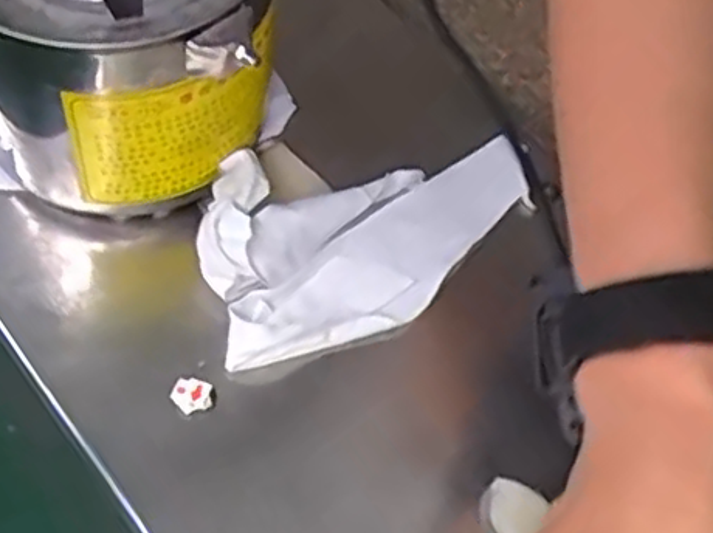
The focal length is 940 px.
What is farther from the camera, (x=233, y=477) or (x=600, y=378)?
(x=233, y=477)

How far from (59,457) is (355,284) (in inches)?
5.80

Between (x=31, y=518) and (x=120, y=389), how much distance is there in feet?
0.20

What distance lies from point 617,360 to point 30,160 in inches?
10.65

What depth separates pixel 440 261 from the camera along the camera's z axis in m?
0.43

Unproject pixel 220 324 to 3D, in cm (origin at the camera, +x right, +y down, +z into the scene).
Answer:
(-6.0, 2.5, 41.1)

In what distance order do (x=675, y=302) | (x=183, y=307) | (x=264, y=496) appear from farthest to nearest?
(x=183, y=307)
(x=264, y=496)
(x=675, y=302)

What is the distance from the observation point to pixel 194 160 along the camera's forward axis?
0.40 metres

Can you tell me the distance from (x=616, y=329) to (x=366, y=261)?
0.455ft

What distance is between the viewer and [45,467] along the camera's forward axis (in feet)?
1.27

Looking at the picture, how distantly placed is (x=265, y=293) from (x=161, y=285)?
0.187ft

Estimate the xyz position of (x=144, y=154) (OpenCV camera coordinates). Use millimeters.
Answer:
(-87, -46, 377)

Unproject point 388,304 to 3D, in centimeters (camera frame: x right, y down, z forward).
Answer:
(1.4, 1.7, 41.7)

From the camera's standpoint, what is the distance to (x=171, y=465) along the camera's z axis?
36.8 cm

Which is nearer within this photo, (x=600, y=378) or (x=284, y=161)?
(x=600, y=378)

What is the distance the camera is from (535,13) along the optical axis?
4.935 ft

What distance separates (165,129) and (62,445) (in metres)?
0.14

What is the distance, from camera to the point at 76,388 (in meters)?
0.38

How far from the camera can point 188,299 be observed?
42.1cm

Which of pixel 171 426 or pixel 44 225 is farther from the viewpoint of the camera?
pixel 44 225

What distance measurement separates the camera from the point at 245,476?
0.37m

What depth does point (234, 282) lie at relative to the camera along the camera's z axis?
15.57 inches

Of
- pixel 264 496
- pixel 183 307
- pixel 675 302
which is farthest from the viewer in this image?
pixel 183 307
